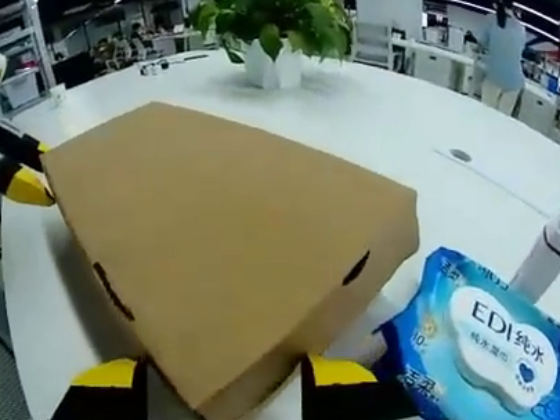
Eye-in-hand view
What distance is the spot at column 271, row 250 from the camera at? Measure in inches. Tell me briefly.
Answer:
Close to 4.6 inches.
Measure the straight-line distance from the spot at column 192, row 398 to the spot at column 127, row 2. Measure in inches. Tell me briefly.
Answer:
About 273.8 inches, straight-line.
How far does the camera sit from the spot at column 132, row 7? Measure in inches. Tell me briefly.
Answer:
Its depth is about 178.1 inches.
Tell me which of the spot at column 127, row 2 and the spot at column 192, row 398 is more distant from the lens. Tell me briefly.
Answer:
The spot at column 127, row 2 is more distant.
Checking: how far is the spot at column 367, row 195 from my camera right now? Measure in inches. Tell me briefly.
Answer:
Looks like 5.8 inches.
